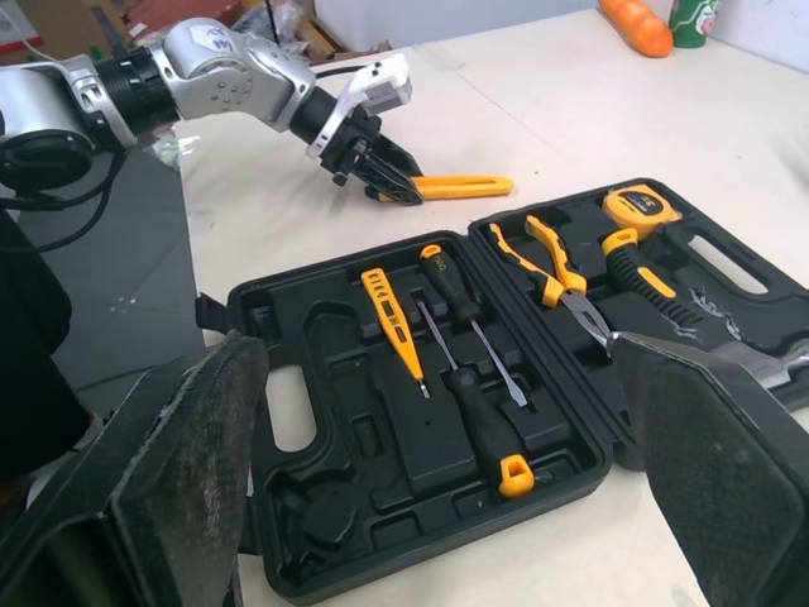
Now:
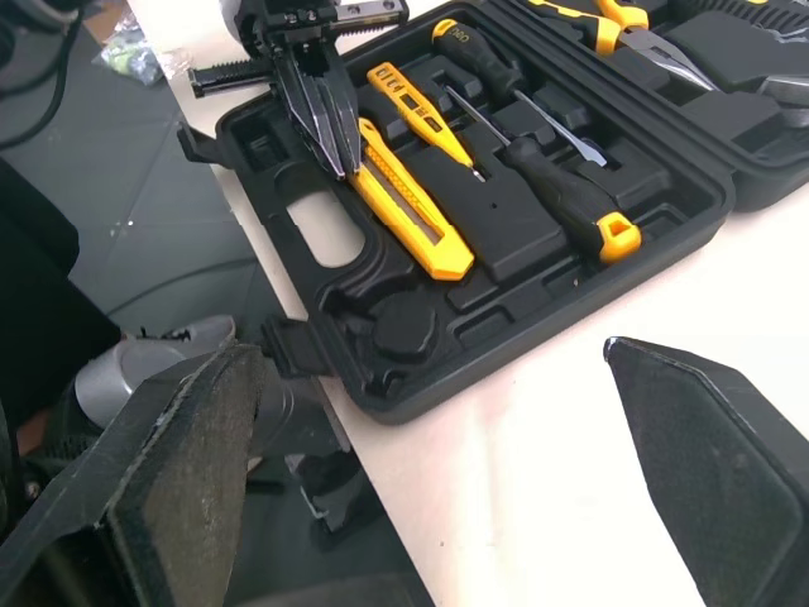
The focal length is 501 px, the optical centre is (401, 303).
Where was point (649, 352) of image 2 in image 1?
on the gripper
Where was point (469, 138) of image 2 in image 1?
[425, 354]
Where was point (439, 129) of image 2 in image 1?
[404, 340]
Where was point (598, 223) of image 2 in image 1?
[501, 461]
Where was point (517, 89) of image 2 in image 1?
[474, 319]
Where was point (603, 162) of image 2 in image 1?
[523, 403]
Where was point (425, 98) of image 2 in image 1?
[401, 309]
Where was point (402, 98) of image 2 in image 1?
[383, 303]
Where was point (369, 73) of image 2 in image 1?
[363, 275]
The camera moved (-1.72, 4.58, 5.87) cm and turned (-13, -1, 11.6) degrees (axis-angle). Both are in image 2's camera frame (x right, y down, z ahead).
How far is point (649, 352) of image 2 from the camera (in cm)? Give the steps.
Match in image 1: it moves with the camera, so can't triangulate
Depth by eye ≈ 8.7 cm
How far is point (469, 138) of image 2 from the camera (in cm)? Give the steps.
Match in image 1: (425, 354)
Lens distortion: small
With the camera's turn undone = (425, 354) rotated by (13, 1, -11.6) degrees = (432, 234)
Parallax in y = 234 - 138 = 96 px
Pixels from centre = 234 - 303 = -69 px
Depth = (focal length × move down - pixels from centre × move ahead) / parallax = (501 × 4.58 - (-69) × 5.87) / 96 = (2294.58 - (-405.03)) / 96 = 2699.61 / 96 = 28.1 cm
